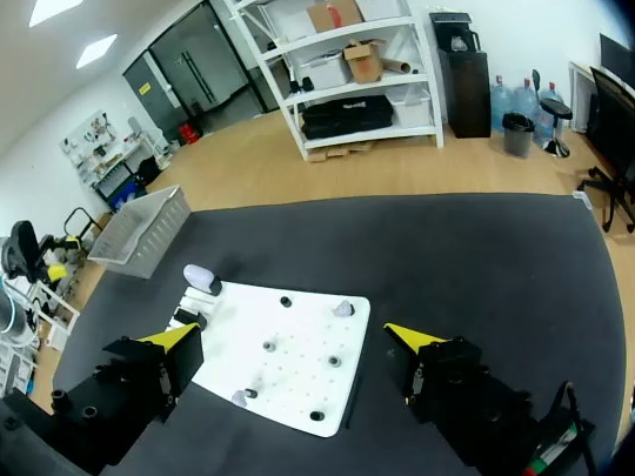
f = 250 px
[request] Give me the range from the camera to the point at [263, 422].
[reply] 21.2 centimeters
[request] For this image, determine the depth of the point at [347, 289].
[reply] 29.9 centimeters
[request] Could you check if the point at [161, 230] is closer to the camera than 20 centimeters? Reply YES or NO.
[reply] NO
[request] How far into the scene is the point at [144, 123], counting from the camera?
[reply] 361.8 centimeters
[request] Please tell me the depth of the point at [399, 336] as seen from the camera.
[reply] 9.0 centimeters
